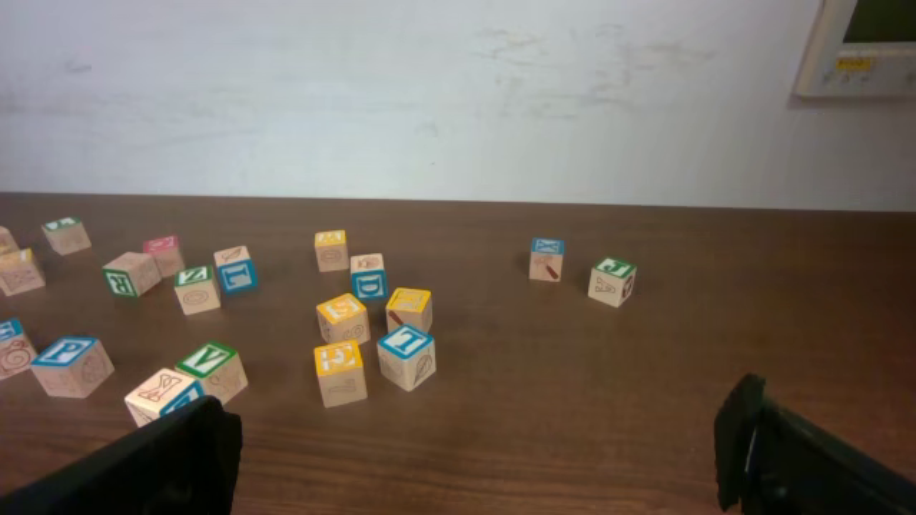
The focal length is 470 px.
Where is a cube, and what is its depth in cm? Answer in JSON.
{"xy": [72, 366], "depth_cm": 31.6}
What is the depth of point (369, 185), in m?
0.628
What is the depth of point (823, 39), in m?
0.485
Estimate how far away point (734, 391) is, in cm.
8.9
